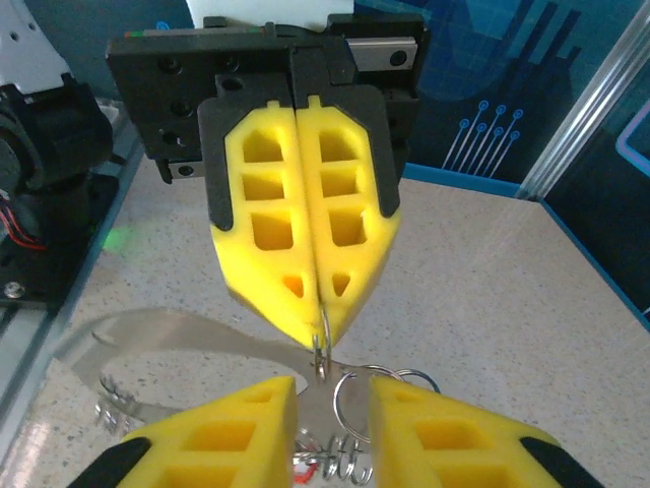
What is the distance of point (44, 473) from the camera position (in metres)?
0.255

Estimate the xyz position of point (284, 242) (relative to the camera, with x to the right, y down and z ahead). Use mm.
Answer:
(-11, -2, 108)

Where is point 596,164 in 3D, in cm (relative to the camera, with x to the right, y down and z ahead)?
(49.1, -15.3, 71.6)

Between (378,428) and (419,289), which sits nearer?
(378,428)

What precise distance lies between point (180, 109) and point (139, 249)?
1.078ft

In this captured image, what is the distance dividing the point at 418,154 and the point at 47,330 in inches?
25.71

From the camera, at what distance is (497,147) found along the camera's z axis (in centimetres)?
77.4

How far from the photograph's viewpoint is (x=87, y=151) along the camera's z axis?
33.4 centimetres

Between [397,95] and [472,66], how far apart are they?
0.610 metres

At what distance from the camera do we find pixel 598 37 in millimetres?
648

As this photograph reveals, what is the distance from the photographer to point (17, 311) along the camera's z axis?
0.331 meters

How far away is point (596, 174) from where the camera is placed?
28.07 inches

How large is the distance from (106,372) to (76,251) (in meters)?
0.137

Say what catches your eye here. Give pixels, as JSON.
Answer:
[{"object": "keyring", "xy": [322, 344]}]

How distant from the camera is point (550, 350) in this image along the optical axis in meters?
0.468

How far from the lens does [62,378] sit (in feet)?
0.984

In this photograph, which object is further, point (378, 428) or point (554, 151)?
point (554, 151)

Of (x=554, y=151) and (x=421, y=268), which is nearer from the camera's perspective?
(x=421, y=268)
